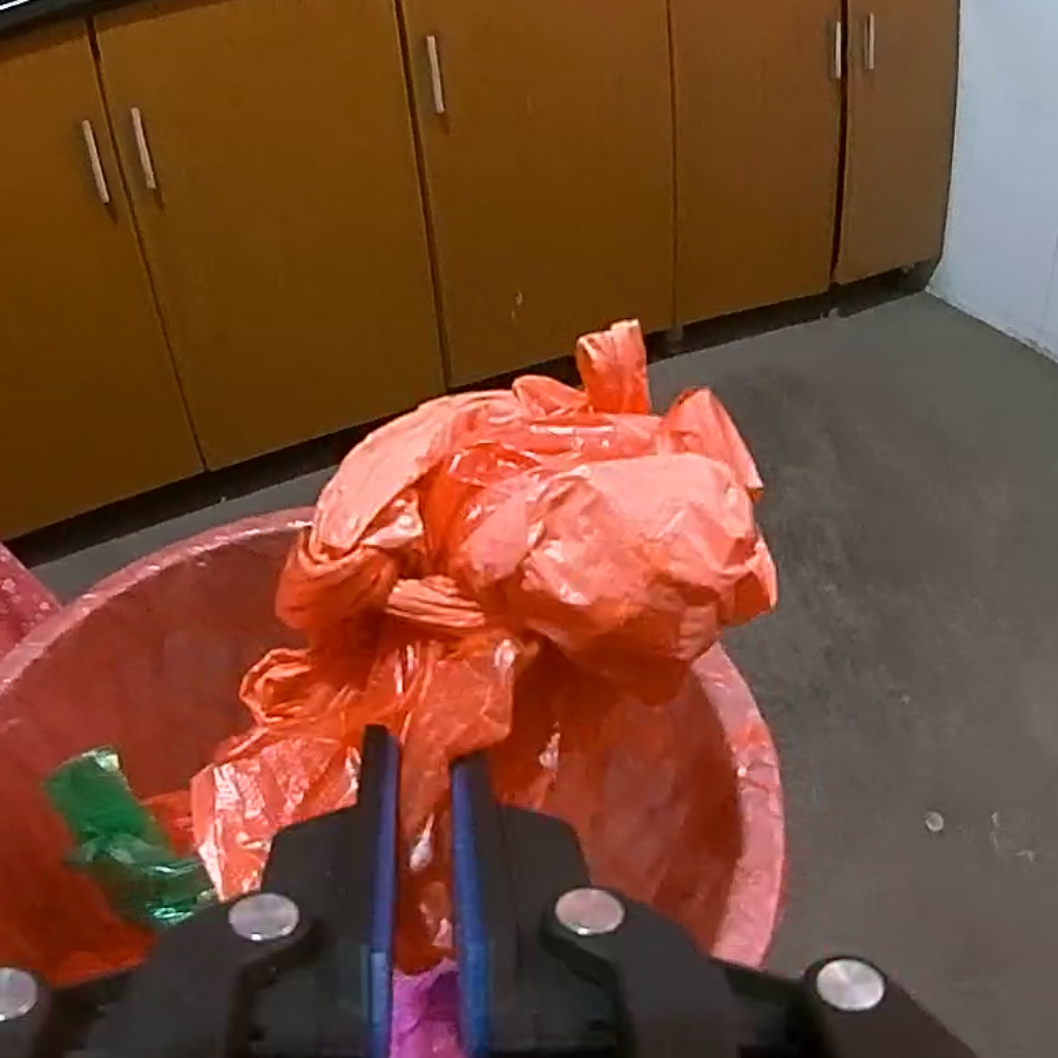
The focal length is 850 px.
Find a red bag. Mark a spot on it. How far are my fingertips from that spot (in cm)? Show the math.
Where the fingertips would meet: at (430, 776), depth ≈ 12.9 cm
Red bag: at (530, 556), depth ≈ 11.5 cm
Ahead = object depth - fingertip depth = 11.5 - 12.9 = -1.4 cm
Right of the fingertips ≈ 1.4 cm
Down from the fingertips ≈ -3.5 cm
Straight-line distance = √(ahead² + right² + down²) = √((-1.4)² + 1.4² + (-3.5)²) = 4.0 cm
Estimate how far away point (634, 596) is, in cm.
11.1
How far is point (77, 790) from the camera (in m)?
0.259
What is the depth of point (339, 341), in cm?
114.4
